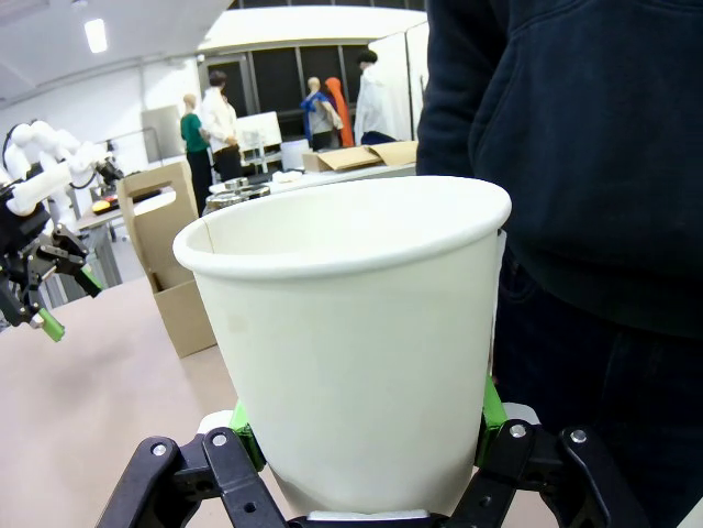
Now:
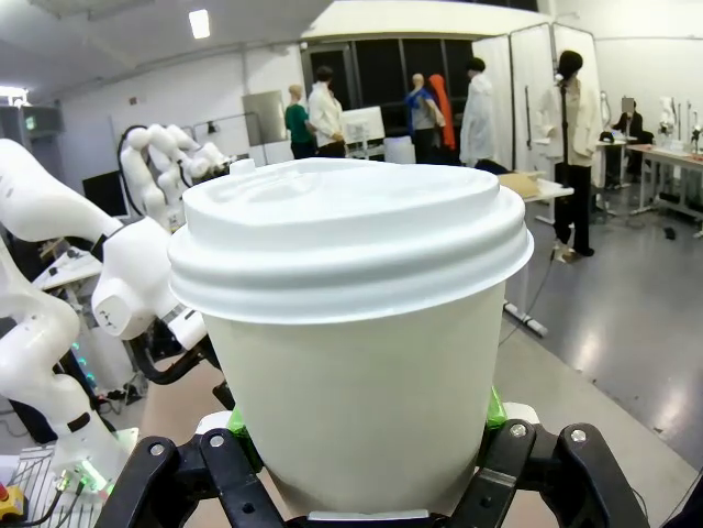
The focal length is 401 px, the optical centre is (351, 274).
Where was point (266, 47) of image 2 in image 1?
[163, 61]
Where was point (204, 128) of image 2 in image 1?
[103, 146]
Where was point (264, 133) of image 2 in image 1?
[162, 148]
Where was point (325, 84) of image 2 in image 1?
[218, 89]
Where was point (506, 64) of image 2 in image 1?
[403, 58]
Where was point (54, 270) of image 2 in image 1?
out of view
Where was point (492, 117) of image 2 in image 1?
[388, 108]
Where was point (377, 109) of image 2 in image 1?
[273, 114]
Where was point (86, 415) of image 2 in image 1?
out of view
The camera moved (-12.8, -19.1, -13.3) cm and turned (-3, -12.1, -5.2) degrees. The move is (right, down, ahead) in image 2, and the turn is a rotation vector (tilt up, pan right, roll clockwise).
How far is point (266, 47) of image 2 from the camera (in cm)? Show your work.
In image 1: (163, 61)
Lens distortion: too large to triangulate
Depth ≈ 547.2 cm
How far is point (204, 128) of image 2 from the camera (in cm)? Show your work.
In image 1: (103, 146)
Lens distortion: too large to triangulate
Depth ≈ 559.3 cm
